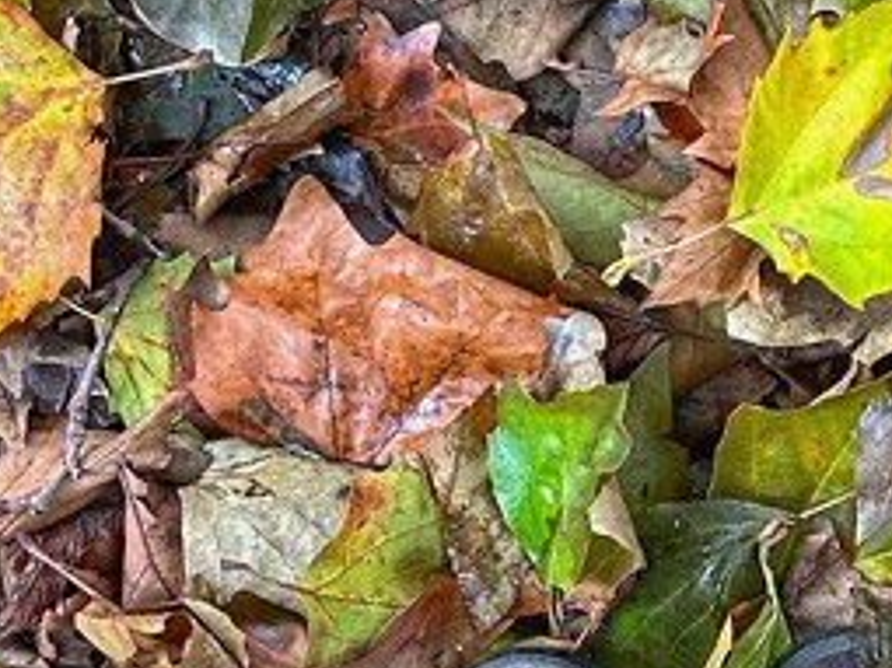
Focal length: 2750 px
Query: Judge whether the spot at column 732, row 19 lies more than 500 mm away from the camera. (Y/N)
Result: Y.
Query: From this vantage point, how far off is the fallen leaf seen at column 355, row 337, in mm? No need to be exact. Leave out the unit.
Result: 988
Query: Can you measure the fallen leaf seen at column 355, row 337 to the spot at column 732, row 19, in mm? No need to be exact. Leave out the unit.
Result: 177
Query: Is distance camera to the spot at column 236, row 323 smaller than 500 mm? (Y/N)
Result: N.
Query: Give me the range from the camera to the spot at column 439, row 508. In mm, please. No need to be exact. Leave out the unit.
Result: 982
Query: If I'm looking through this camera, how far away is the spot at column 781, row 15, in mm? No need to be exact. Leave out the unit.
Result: 977
